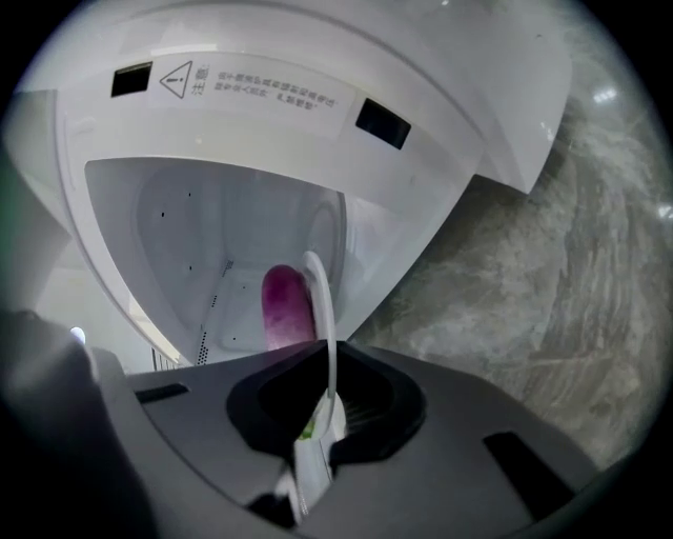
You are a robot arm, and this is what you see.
* **straight-line distance the point at 328,253 to the eggplant near 284,304:** 7 cm
* **distance from camera to the eggplant near 284,304:** 13 cm
* **true distance the point at 420,345 to the point at 265,348:** 25 cm
* **farther from viewpoint the point at 420,345 vs the point at 399,336:** The point at 399,336
* **the point at 328,253 camera depth:** 18 cm
* **closest to lens, the point at 387,182 or the point at 265,348:** The point at 387,182
* **Distance (the point at 399,336, the point at 225,347):** 27 cm
